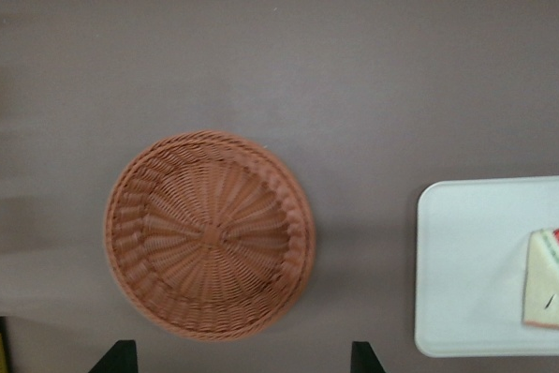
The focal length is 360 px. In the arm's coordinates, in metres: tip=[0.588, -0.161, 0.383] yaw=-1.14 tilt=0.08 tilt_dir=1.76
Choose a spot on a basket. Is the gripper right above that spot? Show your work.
Basket: pixel (212, 234)
Going straight down, the gripper lands at: (283, 228)
Error right in the picture ≈ -0.106 m
Error up in the picture ≈ -0.010 m
Picture right, in the arm's axes = (cos(yaw), sin(yaw)) = (cos(-1.14), sin(-1.14)) = (0.418, -0.909)
Picture up, in the arm's axes = (-sin(yaw), cos(yaw)) = (0.909, 0.418)
Move = error right × picture right + error up × picture up = -0.106 × (0.418, -0.909) + (-0.010) × (0.909, 0.418) = (-0.053, 0.092) m
Goal = tip + move = (0.588, -0.161) + (-0.053, 0.092) = (0.535, -0.069) m
Distance to move = √((-0.053)² + 0.092²) = 0.106 m
Lined up (within 0.02 m)? 0.106 ≥ 0.02, so no
